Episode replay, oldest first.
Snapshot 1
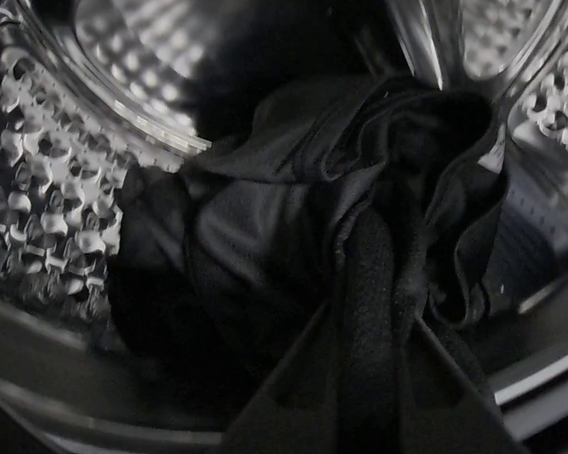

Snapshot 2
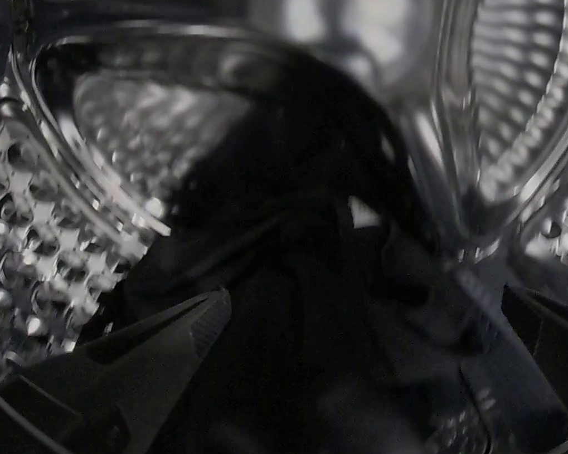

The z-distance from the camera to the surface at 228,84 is one hundred seventy-one millimetres.
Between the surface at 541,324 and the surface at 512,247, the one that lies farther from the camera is the surface at 512,247.
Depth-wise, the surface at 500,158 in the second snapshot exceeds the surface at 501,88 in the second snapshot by forty-two millimetres.
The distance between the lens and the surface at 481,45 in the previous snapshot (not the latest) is one hundred seventy-two millimetres.
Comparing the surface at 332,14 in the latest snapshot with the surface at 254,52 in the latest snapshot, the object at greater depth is the surface at 254,52 in the latest snapshot.
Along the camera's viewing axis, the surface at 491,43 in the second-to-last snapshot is one hundred seventy-one millimetres out.
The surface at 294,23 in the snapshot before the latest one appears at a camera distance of one hundred sixty-nine millimetres.
